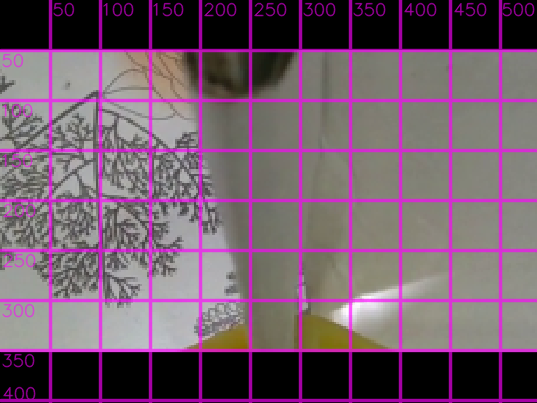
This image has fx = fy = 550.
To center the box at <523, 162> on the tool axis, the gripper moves 5.3 cm right and 1.6 cm up.
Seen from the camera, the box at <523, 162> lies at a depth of 12.1 cm.
